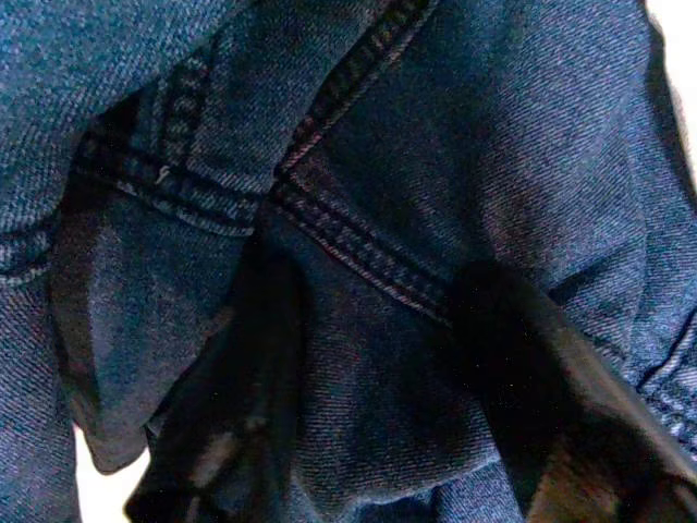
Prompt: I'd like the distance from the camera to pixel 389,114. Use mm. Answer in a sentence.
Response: The distance from the camera to pixel 389,114 is 88 mm.

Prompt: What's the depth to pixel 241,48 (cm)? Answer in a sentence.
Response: Looking through the camera, pixel 241,48 is about 7.3 cm away.

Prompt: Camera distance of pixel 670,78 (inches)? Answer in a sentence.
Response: The distance from the camera to pixel 670,78 is 3.5 in.

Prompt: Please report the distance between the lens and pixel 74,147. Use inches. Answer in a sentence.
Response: From where the picture was taken, pixel 74,147 is about 2.9 in away.

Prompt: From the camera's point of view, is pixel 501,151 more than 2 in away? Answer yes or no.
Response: yes

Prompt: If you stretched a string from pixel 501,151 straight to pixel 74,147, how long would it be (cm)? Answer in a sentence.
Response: Measured in 3D, the distance from pixel 501,151 to pixel 74,147 is 7.5 cm.

